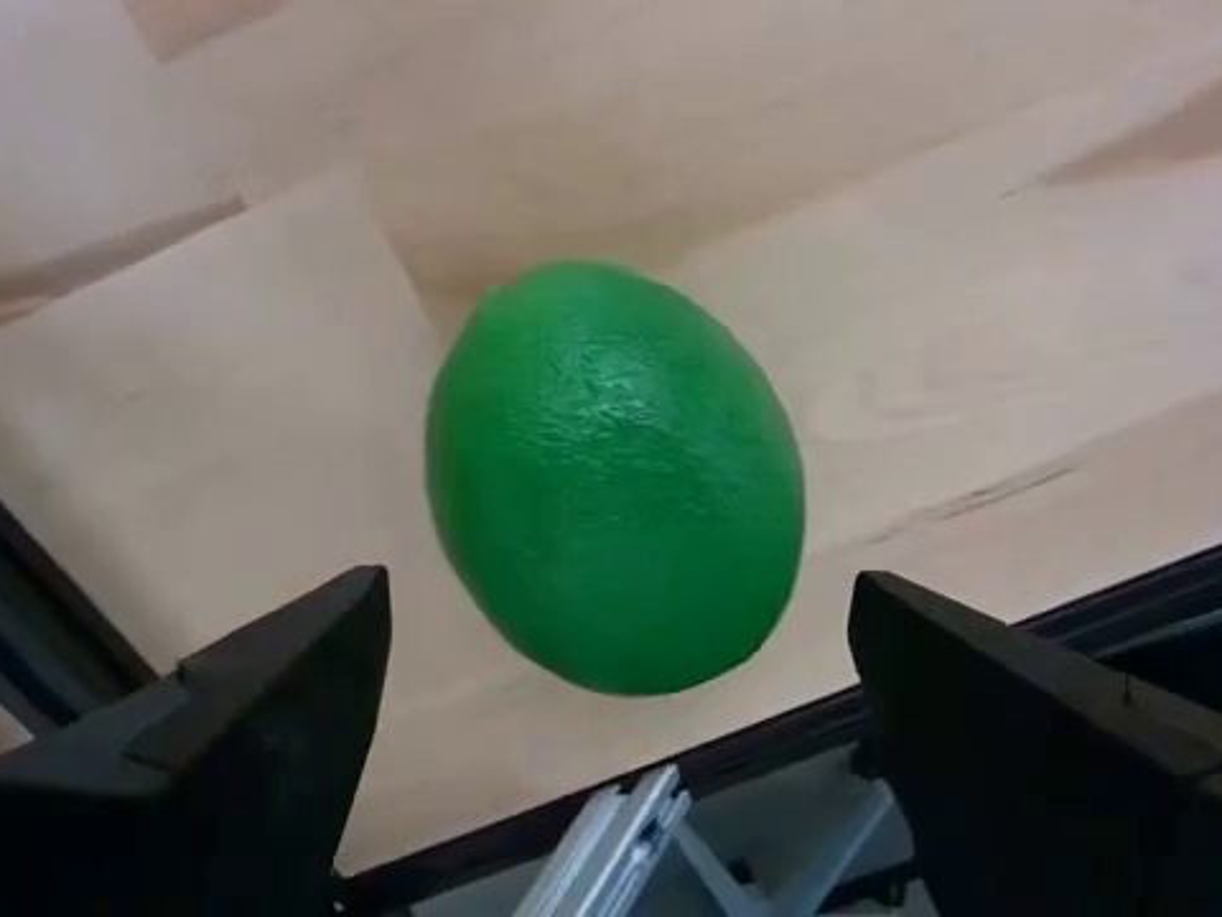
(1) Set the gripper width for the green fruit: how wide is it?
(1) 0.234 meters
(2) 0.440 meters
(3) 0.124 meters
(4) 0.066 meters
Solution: 4
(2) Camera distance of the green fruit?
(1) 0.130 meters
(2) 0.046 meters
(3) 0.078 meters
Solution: 1
